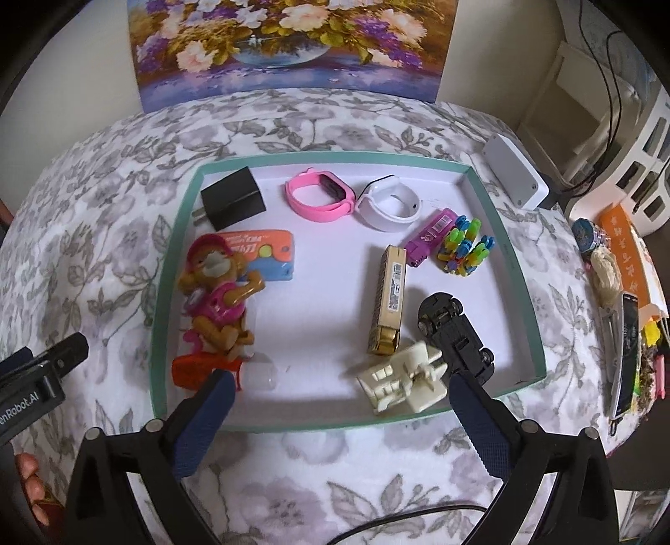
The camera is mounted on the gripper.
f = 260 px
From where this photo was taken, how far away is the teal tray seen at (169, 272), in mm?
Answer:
173 millimetres.
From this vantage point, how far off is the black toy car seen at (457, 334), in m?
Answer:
0.166 metres.
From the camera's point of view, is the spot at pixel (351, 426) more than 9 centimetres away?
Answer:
Yep.
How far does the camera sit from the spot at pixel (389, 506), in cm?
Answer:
13.9 centimetres.
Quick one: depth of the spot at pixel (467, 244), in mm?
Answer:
176 millimetres.
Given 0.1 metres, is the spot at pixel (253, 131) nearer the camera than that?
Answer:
Nope.
